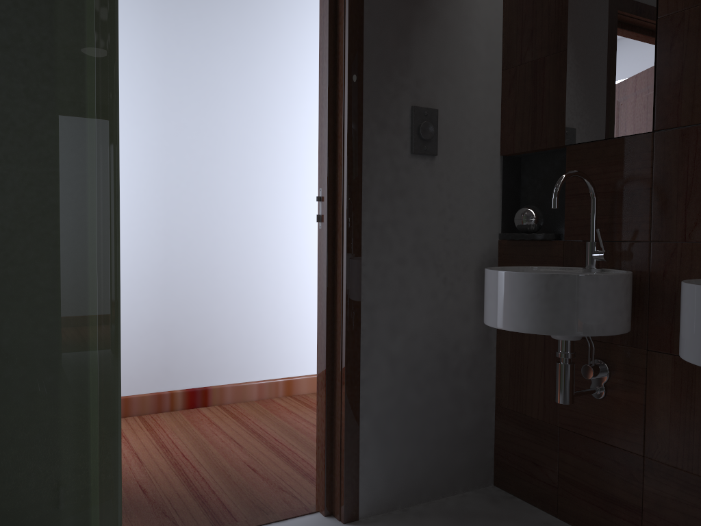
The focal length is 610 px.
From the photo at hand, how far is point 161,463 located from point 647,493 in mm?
1835

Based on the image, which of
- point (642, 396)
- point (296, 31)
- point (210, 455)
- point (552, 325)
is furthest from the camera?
point (296, 31)

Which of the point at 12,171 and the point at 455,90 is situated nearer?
the point at 12,171

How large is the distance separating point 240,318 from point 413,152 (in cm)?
177

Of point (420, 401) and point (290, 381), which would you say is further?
point (290, 381)

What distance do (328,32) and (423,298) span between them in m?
0.96

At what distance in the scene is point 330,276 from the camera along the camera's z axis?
6.73 feet

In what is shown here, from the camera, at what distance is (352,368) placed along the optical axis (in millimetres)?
2021

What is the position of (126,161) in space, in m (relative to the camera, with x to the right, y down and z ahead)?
(-1.16, -0.52, 3.14)

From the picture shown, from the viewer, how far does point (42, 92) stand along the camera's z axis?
878 mm

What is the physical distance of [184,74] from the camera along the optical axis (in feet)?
10.7

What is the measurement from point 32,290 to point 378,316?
1.31 metres

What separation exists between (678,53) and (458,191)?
0.80 m

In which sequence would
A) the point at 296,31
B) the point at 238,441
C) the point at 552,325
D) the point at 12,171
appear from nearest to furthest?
the point at 12,171 < the point at 552,325 < the point at 238,441 < the point at 296,31

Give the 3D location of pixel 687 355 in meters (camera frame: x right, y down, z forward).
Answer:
(0.72, 0.20, 1.29)

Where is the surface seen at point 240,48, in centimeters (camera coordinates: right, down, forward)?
(-62, -121, 341)

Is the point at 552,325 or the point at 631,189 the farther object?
the point at 631,189

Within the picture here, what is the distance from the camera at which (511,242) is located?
2257mm

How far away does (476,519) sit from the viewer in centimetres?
207

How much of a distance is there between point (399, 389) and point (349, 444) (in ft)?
0.84

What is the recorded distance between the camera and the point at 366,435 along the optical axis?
6.76ft

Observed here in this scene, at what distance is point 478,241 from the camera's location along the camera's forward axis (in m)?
2.27

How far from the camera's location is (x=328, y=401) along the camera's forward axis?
207 cm
